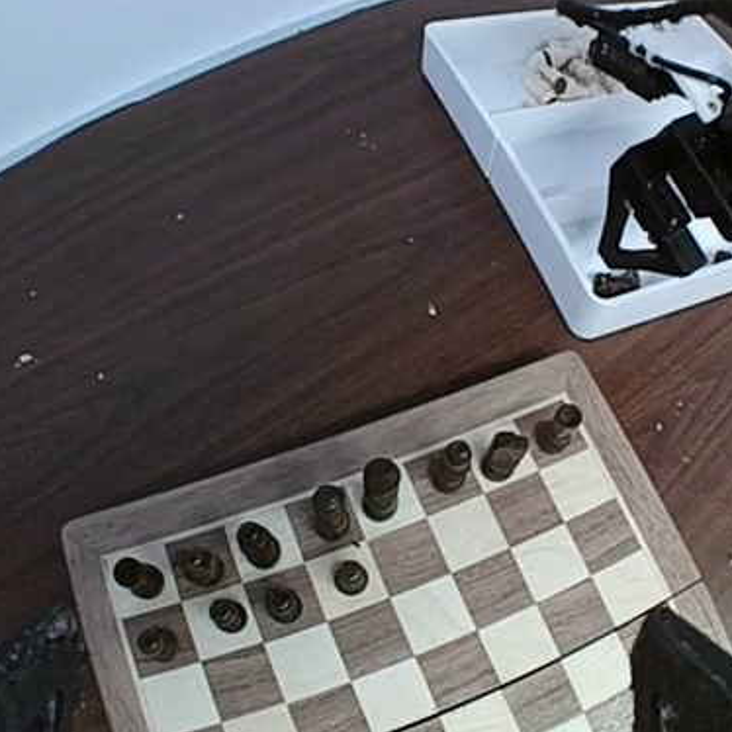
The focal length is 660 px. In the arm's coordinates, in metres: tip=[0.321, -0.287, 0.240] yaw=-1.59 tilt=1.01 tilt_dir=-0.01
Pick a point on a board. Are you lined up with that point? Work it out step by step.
Board: pixel (484, 640)
Spot straight below the gripper: (363, 684)
Offset right in the image: about 0.055 m
Offset up in the image: about 0.019 m
Image right, in the arm's axes = (cos(yaw), sin(yaw)) = (cos(-1.59), sin(-1.59)) = (-0.019, -1.000)
Image up, in the arm's axes = (-sin(yaw), cos(yaw)) = (1.000, -0.019)
Move = offset right * image right + offset up * image up = 0.055 * (-0.019, -1.000) + 0.019 * (1.000, -0.019) = (0.018, -0.055) m
Target = tip + move = (0.321, -0.287) + (0.018, -0.055) = (0.339, -0.342) m
Length of the move = sqrt(0.018^2 + (-0.055)^2) = 0.058 m
Lined up (within 0.02 m)? 0.058 >= 0.02, so no
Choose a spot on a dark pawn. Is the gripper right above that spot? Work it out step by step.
Dark pawn: pixel (505, 451)
Spot straight below the gripper: (363, 684)
Offset right in the image: about 0.063 m
Offset up in the image: about 0.098 m
Image right, in the arm's axes = (cos(yaw), sin(yaw)) = (cos(-1.59), sin(-1.59)) = (-0.019, -1.000)
Image up, in the arm's axes = (-sin(yaw), cos(yaw)) = (1.000, -0.019)
Move = offset right * image right + offset up * image up = 0.063 * (-0.019, -1.000) + 0.098 * (1.000, -0.019) = (0.097, -0.065) m
Target = tip + move = (0.321, -0.287) + (0.097, -0.065) = (0.418, -0.352) m
Length of the move = sqrt(0.097^2 + (-0.065)^2) = 0.117 m
Lined up (within 0.02 m)? 0.117 >= 0.02, so no
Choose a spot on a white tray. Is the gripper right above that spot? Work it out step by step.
White tray: pixel (545, 157)
Spot straight below the gripper: (363, 684)
Offset right in the image: about 0.131 m
Offset up in the image: about 0.338 m
Image right, in the arm's axes = (cos(yaw), sin(yaw)) = (cos(-1.59), sin(-1.59)) = (-0.019, -1.000)
Image up, in the arm's axes = (-sin(yaw), cos(yaw)) = (1.000, -0.019)
Move = offset right * image right + offset up * image up = 0.131 * (-0.019, -1.000) + 0.338 * (1.000, -0.019) = (0.336, -0.137) m
Target = tip + move = (0.321, -0.287) + (0.336, -0.137) = (0.657, -0.424) m
Length of the move = sqrt(0.336^2 + (-0.137)^2) = 0.363 m
Lined up (within 0.02 m)? 0.363 >= 0.02, so no
